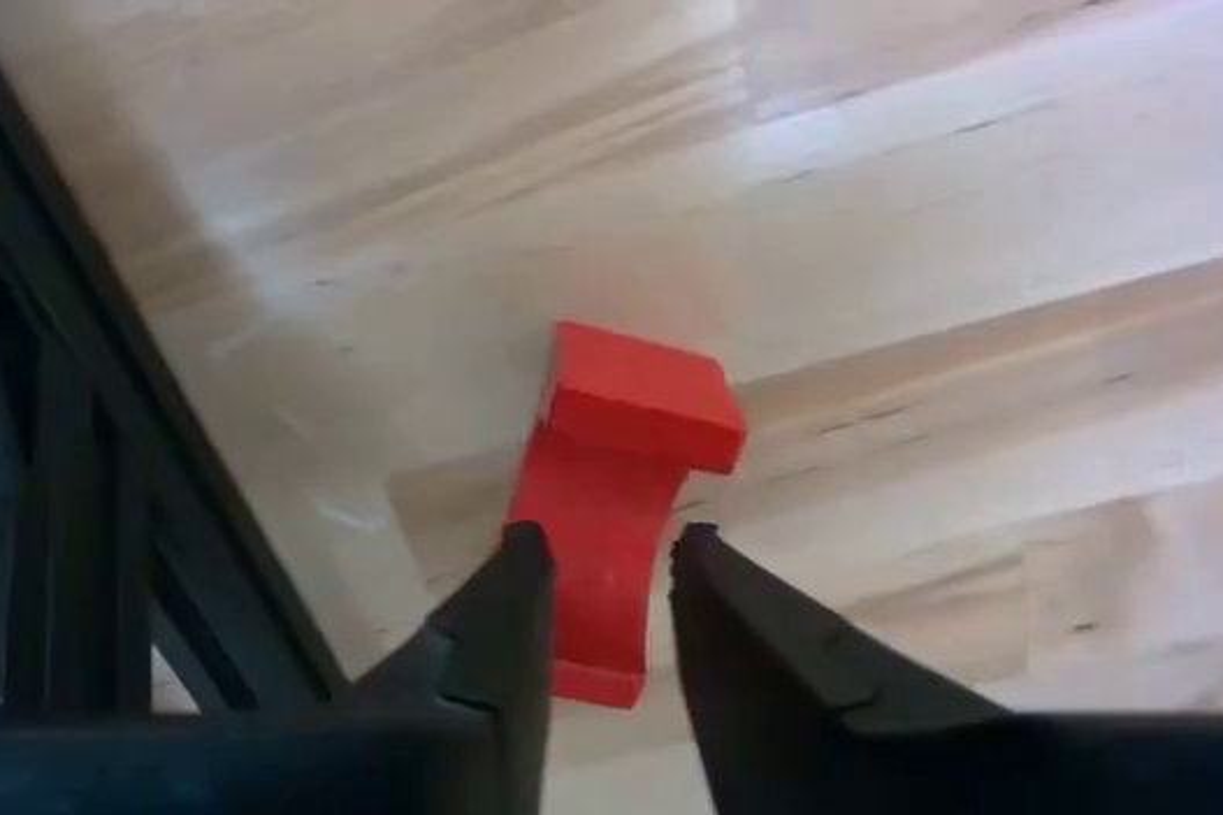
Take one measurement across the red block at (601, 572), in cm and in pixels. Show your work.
Physical span ≈ 5.9 cm
Endpoints: (569, 695), (660, 347)
Apparent span = sqrt((660 - 569)^2 + (695 - 347)^2) = 360 px
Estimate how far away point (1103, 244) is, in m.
0.126
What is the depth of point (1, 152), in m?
0.115
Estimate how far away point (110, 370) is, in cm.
12.4
